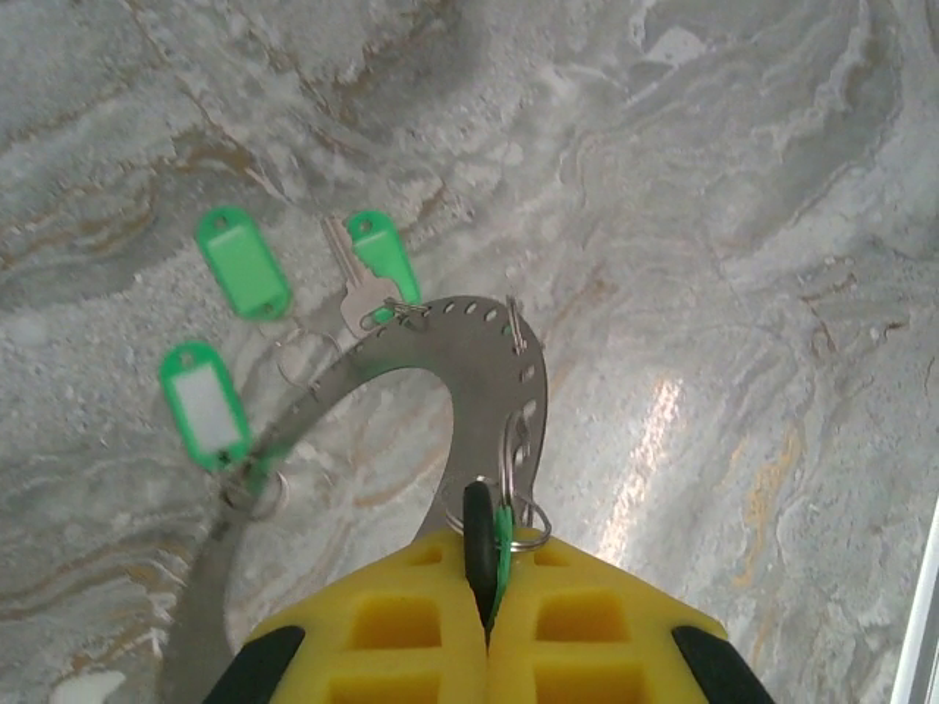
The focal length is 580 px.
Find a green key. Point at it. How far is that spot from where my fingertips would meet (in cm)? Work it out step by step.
Where the fingertips would meet: pixel (484, 569), depth ≈ 9.3 cm
Green key: pixel (239, 257), depth ≈ 22.0 cm
Forward = object depth - fingertip depth = 22.0 - 9.3 = 12.7 cm
Right of the fingertips ≈ -9.2 cm
Down from the fingertips ≈ -7.2 cm
Distance = √(forward² + right² + down²) = √(12.7² + (-9.2)² + (-7.2)²) = 17.3 cm
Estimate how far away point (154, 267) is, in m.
0.216
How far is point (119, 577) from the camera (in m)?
0.195
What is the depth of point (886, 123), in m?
0.302
